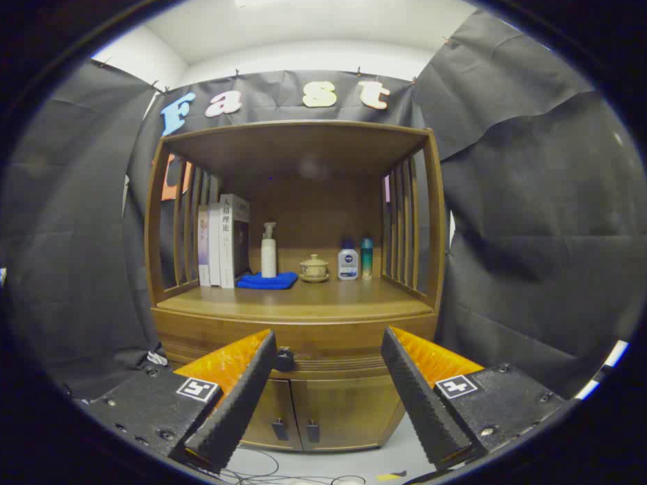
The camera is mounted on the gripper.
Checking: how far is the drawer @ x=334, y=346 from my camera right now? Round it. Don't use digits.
Fourteen inches.
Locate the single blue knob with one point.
No single blue knob visible.
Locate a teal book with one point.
Not in view.
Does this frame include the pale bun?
No.
